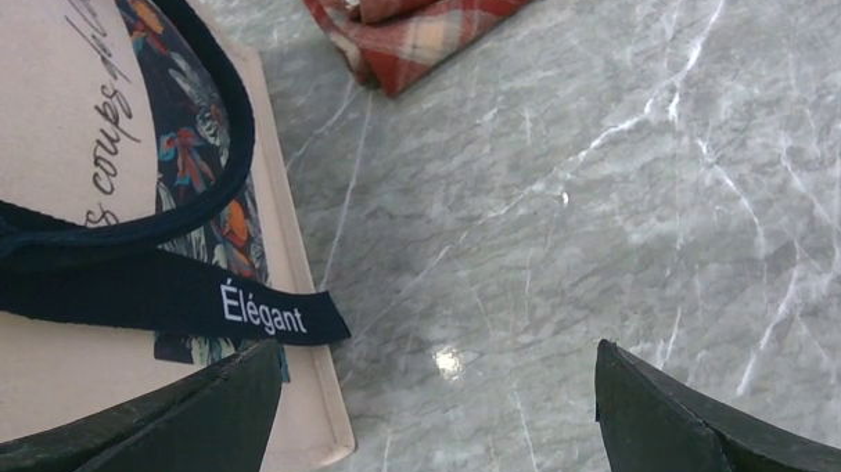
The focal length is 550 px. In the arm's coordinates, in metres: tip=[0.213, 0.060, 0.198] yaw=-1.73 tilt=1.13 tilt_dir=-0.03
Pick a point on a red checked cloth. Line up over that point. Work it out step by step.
Red checked cloth: pixel (395, 15)
Going straight down, the gripper lands at: (530, 392)
Gap right in the picture ≈ -0.089 m
Gap up in the picture ≈ 0.272 m
Picture right, in the arm's axes = (cos(yaw), sin(yaw)) = (cos(-1.73), sin(-1.73)) = (-0.159, -0.987)
Picture up, in the arm's axes = (-sin(yaw), cos(yaw)) = (0.987, -0.159)
Move = gap right × picture right + gap up × picture up = -0.089 × (-0.159, -0.987) + 0.272 × (0.987, -0.159) = (0.283, 0.045) m
Target = tip + move = (0.213, 0.060) + (0.283, 0.045) = (0.496, 0.105) m
Length of the move = √(0.283² + 0.045²) = 0.287 m
Lined up before the move (within 0.02 m)? 0.287 ≥ 0.02, so no
